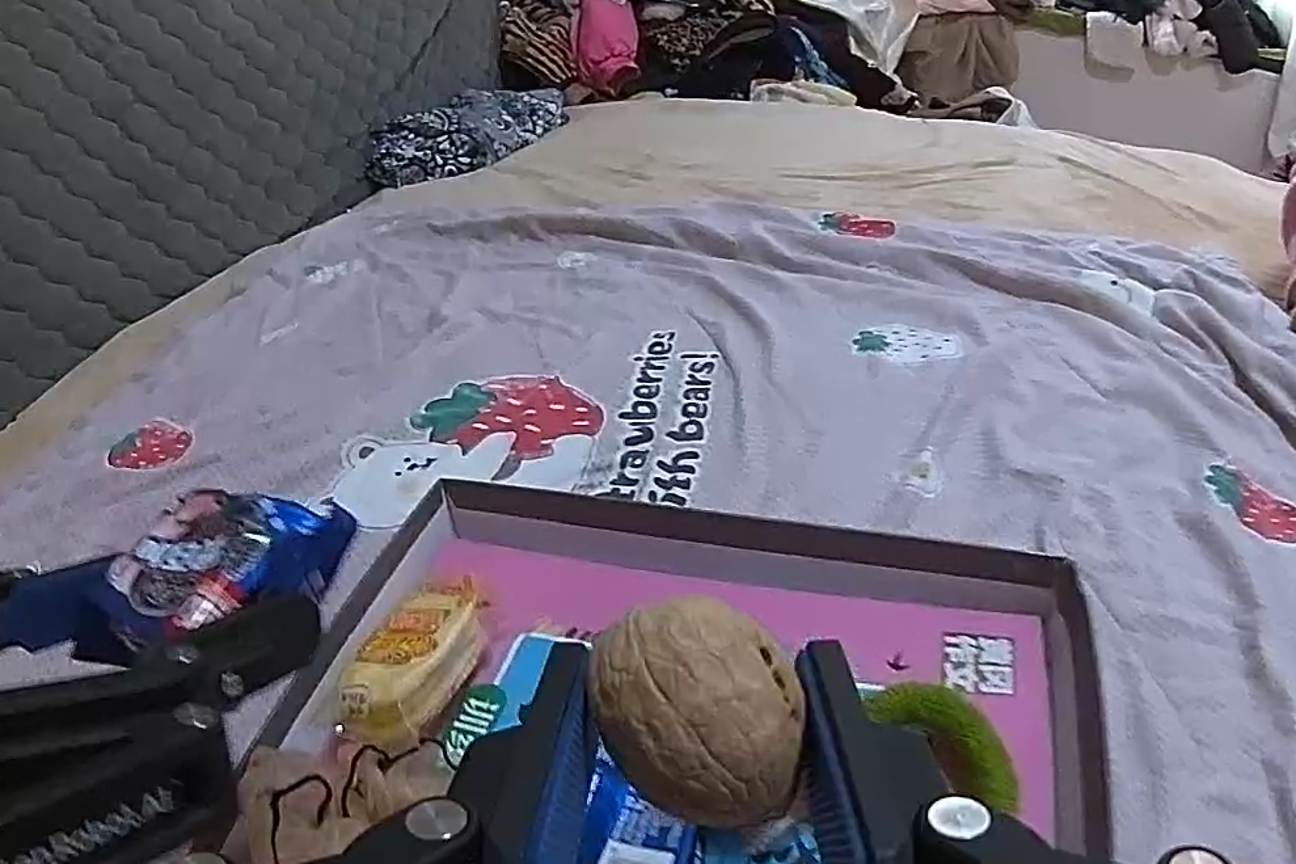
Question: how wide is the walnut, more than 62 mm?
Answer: no

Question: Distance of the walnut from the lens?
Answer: 95 mm

